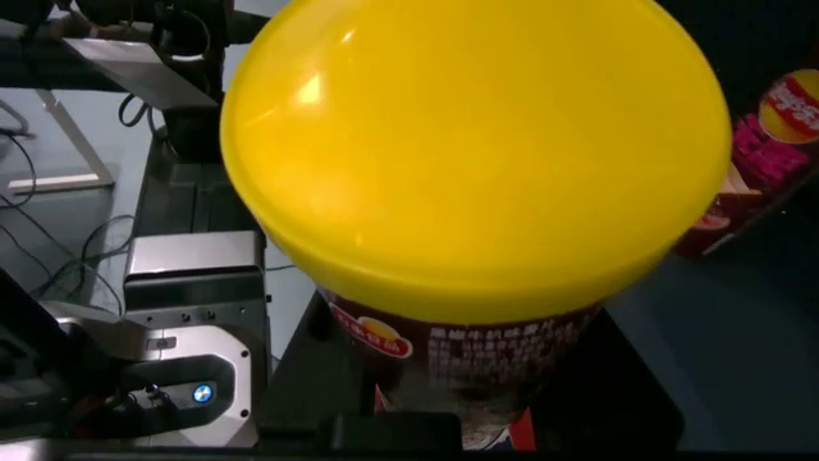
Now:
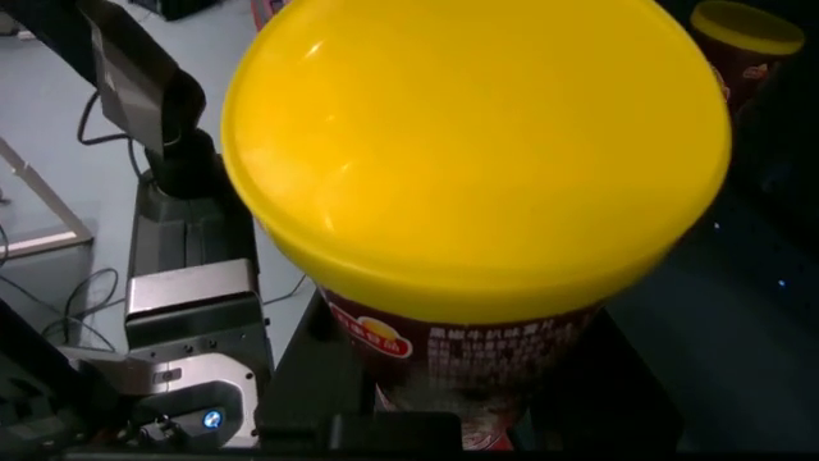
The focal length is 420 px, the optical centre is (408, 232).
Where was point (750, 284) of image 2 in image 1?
[798, 334]
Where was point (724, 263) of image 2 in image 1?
[771, 305]
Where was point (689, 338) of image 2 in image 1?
[721, 386]
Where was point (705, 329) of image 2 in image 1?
[741, 378]
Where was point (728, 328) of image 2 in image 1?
[767, 380]
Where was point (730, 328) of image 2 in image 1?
[769, 380]
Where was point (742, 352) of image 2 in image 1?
[781, 410]
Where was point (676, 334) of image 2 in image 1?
[707, 380]
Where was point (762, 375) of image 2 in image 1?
[801, 440]
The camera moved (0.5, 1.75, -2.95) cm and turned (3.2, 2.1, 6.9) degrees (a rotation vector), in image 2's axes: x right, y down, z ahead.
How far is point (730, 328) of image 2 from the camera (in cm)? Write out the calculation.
In image 1: (769, 380)
Lens distortion: small
Corrected for the turn = (769, 380) rotated by (-3.2, -2.1, -6.9) degrees = (765, 358)
Parallax in x = 765 - 730 = 35 px
Pixels from centre = 765 - 408 = 357 px
Depth = (focal length · move right - pixels from centre · move ahead) / parallax = (420 · 0.5 - 357 · (-2.95)) / 35 = (210 - (-1053.15)) / 35 = 1263.15 / 35 = 36.1 cm
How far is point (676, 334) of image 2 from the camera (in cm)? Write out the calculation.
In image 1: (707, 380)
Lens distortion: small
Corrected for the turn = (707, 380) rotated by (-3.2, -2.1, -6.9) degrees = (706, 366)
Parallax in y = 366 - 334 = 32 px
Pixels from centre = 366 - 232 = 134 px
Depth = (focal length · move down - pixels from centre · move ahead) / parallax = (420 · 1.75 - 134 · (-2.95)) / 32 = (735 - (-395.3)) / 32 = 1130.3 / 32 = 35.3 cm
